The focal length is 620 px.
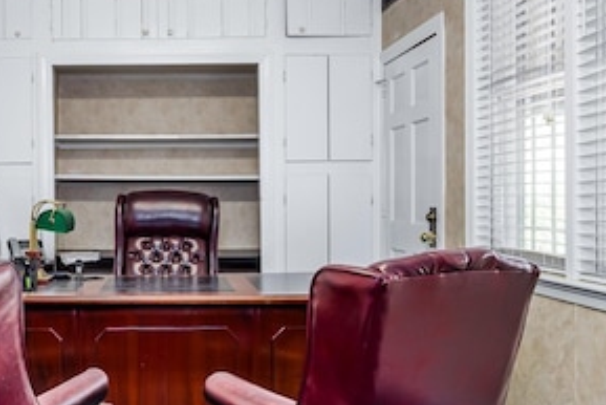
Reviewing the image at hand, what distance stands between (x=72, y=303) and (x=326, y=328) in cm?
127

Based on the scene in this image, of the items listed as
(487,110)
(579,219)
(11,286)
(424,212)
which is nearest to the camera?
(11,286)

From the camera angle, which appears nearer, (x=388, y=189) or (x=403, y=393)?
(x=403, y=393)

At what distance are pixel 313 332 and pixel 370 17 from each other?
3.39 m

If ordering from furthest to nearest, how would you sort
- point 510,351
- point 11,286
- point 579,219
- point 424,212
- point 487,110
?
point 424,212 → point 487,110 → point 579,219 → point 510,351 → point 11,286

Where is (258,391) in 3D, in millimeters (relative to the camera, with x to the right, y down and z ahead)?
(-133, 534, 1765)

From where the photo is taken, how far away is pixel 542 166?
2.86m

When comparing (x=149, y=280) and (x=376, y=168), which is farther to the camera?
(x=376, y=168)

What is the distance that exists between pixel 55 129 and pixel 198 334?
2.60 m

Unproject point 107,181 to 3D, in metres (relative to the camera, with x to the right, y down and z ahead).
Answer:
(-1.47, -0.16, 4.51)

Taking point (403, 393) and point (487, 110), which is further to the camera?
point (487, 110)

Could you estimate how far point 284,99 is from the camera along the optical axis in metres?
4.37

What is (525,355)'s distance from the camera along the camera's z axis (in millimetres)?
2867

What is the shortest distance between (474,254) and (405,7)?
290 cm

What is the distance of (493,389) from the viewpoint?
1701 mm

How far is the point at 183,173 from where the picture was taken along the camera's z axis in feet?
15.1

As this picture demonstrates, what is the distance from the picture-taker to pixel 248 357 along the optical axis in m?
2.50

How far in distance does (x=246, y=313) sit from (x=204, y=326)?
0.57ft

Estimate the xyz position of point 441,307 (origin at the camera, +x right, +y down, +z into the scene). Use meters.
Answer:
(0.30, 0.24, 1.50)

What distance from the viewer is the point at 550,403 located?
2.68 m

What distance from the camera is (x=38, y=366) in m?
2.33

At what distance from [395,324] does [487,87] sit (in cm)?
211

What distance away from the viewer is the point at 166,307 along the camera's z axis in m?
2.42
